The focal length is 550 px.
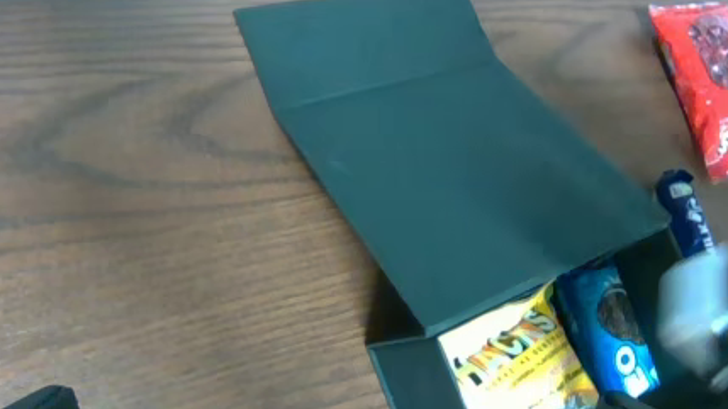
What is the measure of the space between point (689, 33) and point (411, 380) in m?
0.438

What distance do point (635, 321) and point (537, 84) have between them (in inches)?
8.05

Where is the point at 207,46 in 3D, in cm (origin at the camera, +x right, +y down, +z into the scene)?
(-10.4, -10.5, 36.4)

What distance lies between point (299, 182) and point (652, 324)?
0.865ft

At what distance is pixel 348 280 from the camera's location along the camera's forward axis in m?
0.356

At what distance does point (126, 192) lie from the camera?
1.039 feet

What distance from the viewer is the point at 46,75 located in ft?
1.041

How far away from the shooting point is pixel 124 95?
0.333 m

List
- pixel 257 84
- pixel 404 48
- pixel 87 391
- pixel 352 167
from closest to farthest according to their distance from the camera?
pixel 87 391
pixel 352 167
pixel 257 84
pixel 404 48

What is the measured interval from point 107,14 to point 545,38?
1.157 ft

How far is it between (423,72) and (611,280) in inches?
7.89

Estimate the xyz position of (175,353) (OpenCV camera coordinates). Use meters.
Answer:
(-0.107, 0.084, 0.302)

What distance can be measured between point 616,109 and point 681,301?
0.315m

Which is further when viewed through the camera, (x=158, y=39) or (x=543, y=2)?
(x=543, y=2)

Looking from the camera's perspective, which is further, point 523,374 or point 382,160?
point 382,160

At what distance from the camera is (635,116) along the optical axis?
0.509 meters

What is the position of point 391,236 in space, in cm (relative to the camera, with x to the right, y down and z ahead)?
(1.5, 1.8, 31.3)

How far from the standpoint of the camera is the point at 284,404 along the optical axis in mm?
318

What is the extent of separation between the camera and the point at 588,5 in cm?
52.6

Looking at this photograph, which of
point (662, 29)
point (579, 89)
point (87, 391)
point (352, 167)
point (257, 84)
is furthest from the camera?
point (662, 29)

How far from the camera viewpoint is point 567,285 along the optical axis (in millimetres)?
387

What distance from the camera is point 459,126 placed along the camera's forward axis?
0.391m

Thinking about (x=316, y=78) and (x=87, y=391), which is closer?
(x=87, y=391)
